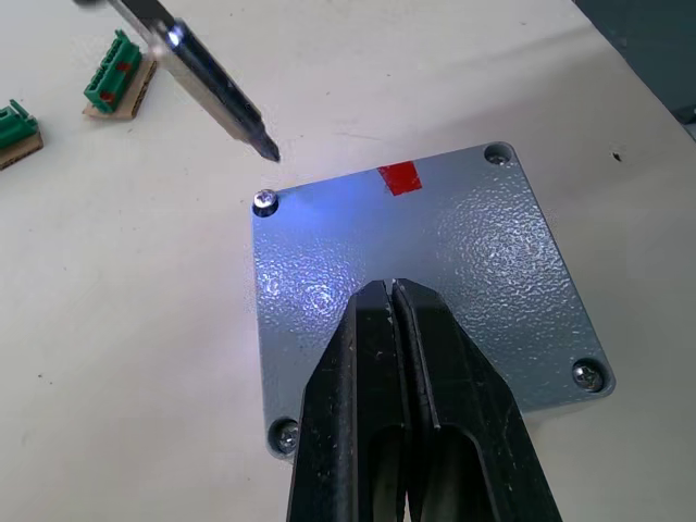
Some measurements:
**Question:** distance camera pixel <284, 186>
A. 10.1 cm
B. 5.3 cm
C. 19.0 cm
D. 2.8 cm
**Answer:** C. 19.0 cm

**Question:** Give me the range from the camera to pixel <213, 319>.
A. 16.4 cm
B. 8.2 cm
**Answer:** A. 16.4 cm

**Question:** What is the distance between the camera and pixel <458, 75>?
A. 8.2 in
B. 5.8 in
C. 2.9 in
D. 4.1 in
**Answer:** A. 8.2 in

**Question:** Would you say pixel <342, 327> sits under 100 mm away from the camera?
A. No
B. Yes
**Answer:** B. Yes

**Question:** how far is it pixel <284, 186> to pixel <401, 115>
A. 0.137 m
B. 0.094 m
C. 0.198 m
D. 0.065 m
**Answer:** D. 0.065 m

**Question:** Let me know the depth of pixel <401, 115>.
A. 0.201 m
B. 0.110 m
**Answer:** A. 0.201 m

